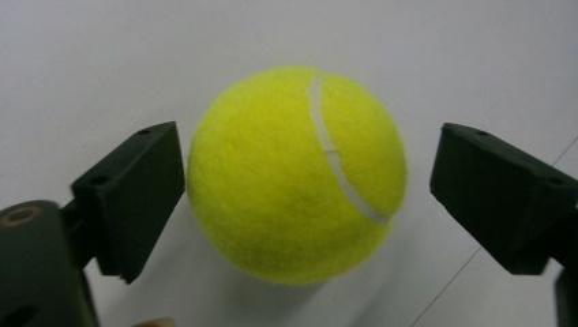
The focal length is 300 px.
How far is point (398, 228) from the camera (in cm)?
13.0
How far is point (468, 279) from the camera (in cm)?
13.1
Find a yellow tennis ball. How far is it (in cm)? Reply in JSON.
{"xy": [296, 183], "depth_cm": 6.5}
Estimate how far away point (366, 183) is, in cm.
6.9
